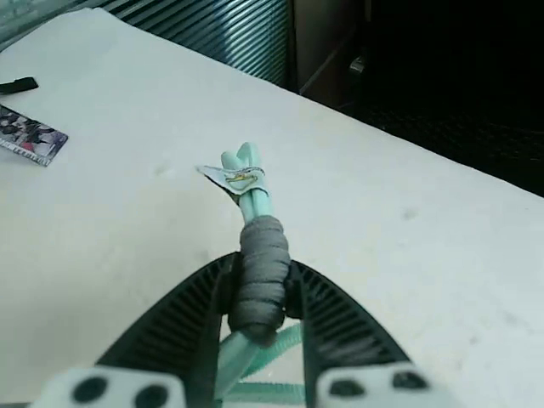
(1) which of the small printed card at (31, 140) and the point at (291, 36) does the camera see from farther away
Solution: the point at (291, 36)
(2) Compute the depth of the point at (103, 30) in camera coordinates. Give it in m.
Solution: 0.614 meters
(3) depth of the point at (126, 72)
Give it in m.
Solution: 0.552 meters
